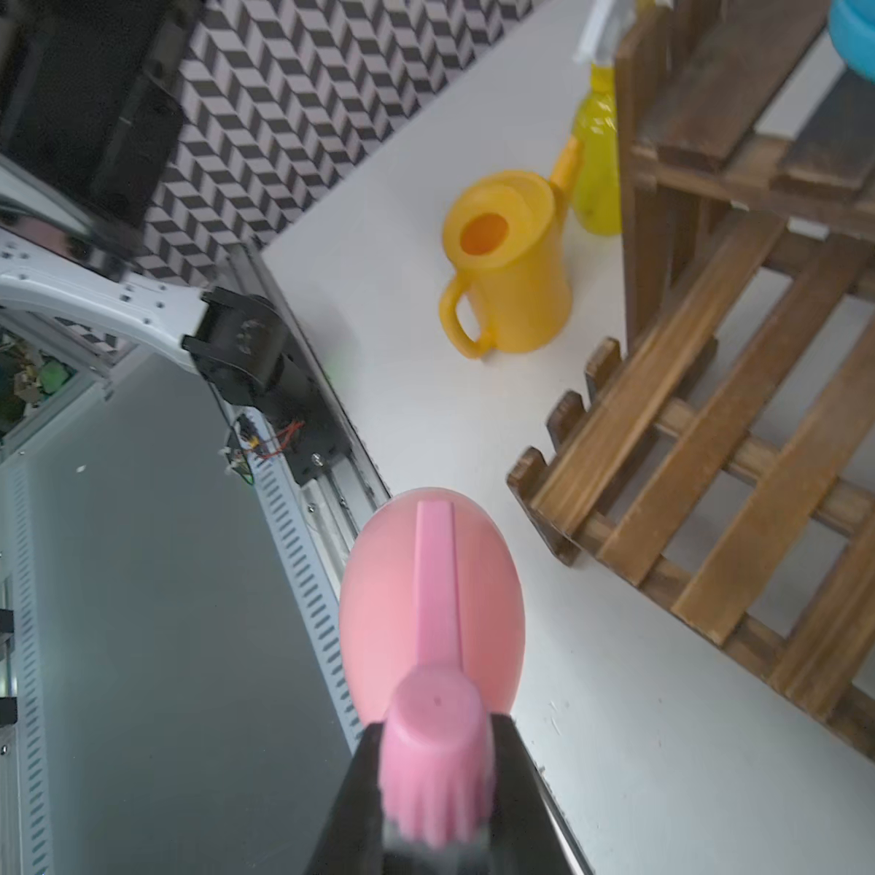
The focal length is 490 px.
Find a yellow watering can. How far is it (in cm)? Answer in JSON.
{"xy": [502, 229], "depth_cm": 40.4}
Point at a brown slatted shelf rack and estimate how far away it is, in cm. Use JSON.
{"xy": [716, 184], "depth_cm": 16.5}
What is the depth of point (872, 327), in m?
0.23
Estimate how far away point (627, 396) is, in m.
0.26
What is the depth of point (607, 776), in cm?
32.9
